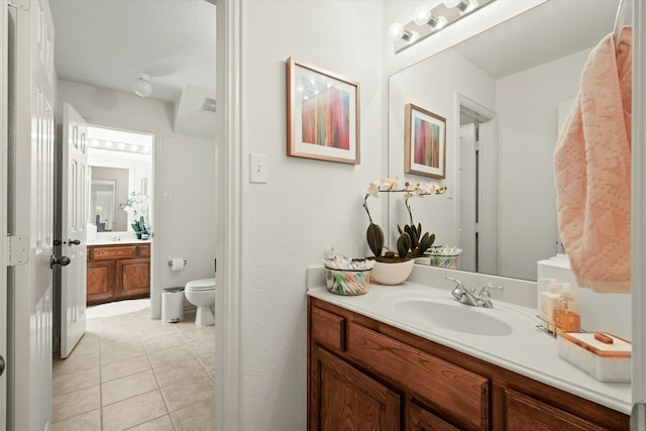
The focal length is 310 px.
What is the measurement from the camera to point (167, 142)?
11.5 feet

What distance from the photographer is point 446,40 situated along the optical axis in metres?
1.48

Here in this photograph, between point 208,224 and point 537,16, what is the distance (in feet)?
11.8

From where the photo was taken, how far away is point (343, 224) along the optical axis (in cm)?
158

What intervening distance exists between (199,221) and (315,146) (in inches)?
110

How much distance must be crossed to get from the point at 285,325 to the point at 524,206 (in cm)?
110

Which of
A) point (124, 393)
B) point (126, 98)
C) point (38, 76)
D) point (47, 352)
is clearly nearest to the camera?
point (38, 76)

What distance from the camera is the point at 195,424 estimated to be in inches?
66.9

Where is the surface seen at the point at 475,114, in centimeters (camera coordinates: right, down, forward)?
(68, -45, 138)

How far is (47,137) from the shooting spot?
1.32 meters

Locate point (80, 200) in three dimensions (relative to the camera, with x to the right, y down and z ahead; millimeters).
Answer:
(-2080, -130, 2660)

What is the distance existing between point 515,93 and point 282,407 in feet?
5.36

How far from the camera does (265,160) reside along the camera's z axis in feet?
4.28

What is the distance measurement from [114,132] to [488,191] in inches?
182

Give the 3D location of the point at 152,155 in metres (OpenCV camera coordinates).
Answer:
(-1.88, -0.66, 3.44)

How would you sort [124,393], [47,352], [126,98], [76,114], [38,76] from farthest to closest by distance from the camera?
[126,98], [76,114], [124,393], [47,352], [38,76]

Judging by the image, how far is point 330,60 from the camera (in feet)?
5.04

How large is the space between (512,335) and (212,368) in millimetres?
2100

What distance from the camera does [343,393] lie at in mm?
1191

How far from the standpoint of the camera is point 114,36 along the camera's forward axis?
2.26m

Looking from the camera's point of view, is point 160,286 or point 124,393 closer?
point 124,393

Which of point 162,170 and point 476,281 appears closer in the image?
point 476,281
